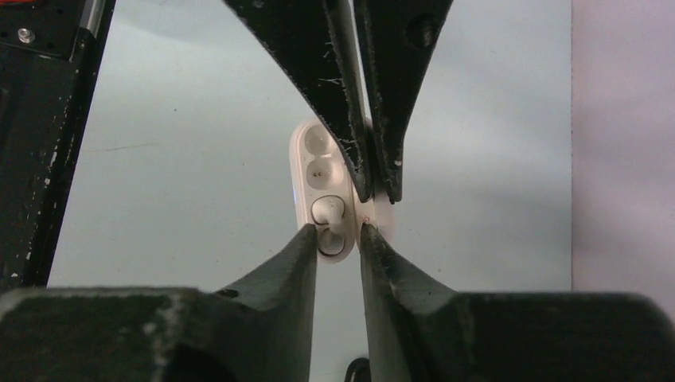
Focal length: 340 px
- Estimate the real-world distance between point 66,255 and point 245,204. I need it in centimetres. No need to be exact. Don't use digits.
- Nineteen centimetres
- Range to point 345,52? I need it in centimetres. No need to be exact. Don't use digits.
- Eight centimetres
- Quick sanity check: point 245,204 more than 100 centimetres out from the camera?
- No
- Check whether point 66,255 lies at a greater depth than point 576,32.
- No
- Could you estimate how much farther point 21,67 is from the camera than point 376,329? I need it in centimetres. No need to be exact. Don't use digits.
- Twenty-six centimetres
